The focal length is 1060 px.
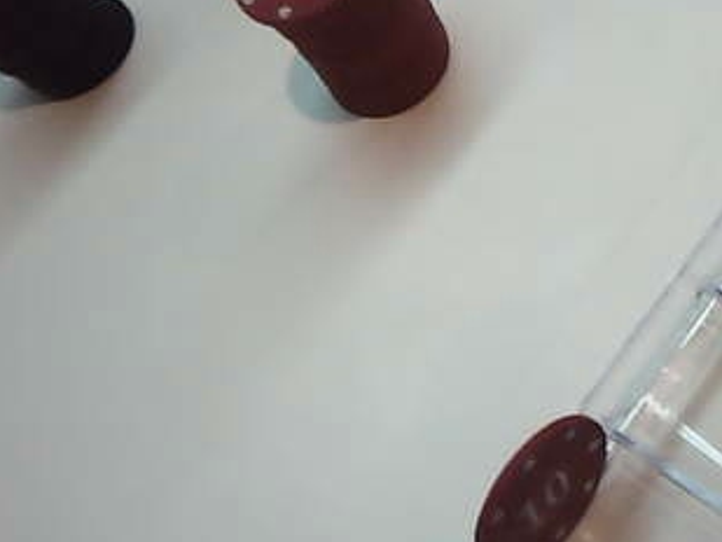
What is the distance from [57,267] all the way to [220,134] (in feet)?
0.206

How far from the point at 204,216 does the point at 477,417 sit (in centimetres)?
11.0

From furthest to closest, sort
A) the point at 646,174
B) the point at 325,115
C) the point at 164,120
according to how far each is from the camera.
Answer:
the point at 164,120, the point at 325,115, the point at 646,174

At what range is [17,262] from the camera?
1.131ft

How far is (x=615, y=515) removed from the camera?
23.3 cm

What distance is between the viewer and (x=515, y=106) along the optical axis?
0.293 metres

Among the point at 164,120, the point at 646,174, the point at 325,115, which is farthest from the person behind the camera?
the point at 164,120

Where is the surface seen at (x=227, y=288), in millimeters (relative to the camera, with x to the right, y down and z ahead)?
(-37, 5, 307)

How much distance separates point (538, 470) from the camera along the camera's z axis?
0.695 feet

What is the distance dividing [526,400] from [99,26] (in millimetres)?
193

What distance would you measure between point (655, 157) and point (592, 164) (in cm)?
1.7

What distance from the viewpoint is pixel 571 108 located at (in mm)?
285

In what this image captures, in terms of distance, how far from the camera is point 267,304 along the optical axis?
0.299 m

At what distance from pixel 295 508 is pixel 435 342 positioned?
0.054 metres

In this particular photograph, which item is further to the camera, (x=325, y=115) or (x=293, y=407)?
(x=325, y=115)

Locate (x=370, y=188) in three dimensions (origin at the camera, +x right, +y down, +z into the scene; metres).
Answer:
(0.003, -0.023, 0.302)

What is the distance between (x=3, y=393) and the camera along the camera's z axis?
325mm

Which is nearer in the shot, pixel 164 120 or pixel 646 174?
pixel 646 174

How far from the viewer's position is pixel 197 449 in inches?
11.38

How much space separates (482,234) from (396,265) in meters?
0.025

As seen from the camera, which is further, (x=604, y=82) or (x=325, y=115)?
(x=325, y=115)

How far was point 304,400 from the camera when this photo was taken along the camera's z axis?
0.282 m

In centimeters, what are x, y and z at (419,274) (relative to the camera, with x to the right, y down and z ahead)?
(1.5, 0.1, 28.3)
